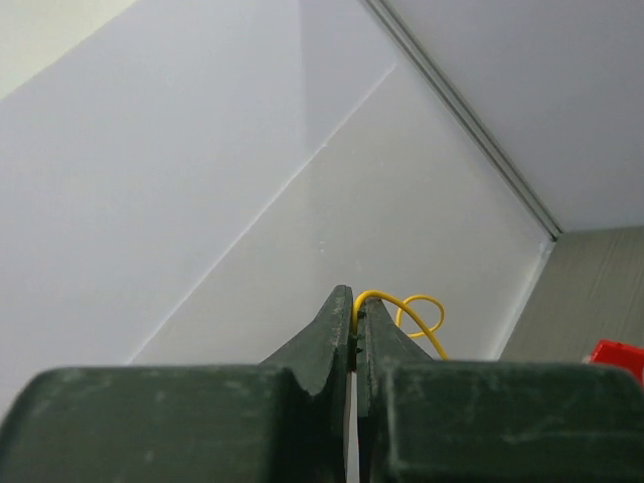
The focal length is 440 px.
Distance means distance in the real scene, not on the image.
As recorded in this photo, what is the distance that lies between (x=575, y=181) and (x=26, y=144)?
3.248 feet

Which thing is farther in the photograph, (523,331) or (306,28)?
(523,331)

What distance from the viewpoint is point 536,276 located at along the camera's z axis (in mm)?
987

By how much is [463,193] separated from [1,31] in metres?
0.835

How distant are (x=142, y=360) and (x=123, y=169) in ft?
0.928

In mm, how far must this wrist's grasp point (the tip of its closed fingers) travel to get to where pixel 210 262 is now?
590

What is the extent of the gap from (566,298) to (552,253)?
0.162 meters

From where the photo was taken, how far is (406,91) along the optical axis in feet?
2.950

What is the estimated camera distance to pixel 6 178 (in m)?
0.613

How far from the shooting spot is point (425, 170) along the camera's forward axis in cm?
90.1

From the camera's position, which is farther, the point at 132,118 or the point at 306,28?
the point at 306,28

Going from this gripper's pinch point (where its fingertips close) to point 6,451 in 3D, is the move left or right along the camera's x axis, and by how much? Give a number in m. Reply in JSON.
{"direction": "left", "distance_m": 0.033}

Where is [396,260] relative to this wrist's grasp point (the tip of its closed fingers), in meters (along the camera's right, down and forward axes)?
(0.139, 0.018, 0.703)

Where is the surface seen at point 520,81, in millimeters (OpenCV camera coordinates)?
(385, -311, 809)

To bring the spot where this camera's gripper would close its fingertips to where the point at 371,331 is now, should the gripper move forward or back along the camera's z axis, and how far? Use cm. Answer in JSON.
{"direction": "back", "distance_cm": 4.7}

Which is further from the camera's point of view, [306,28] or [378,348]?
[306,28]

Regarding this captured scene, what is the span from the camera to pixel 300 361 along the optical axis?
3.32 inches

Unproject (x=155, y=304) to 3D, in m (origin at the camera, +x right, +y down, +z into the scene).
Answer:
(-0.247, 0.094, 0.670)

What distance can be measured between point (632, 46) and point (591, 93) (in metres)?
0.106

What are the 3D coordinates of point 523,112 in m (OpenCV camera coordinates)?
(0.414, -0.265, 0.856)

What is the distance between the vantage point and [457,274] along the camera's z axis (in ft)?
2.991

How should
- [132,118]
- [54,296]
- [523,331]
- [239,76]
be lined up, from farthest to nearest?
[523,331] > [239,76] > [132,118] > [54,296]

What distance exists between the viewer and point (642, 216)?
0.848 metres

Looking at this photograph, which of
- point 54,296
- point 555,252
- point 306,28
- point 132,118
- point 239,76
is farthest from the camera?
point 555,252

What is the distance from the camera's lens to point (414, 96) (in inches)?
35.69

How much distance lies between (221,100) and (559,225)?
0.828 metres

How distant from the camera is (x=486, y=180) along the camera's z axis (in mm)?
974
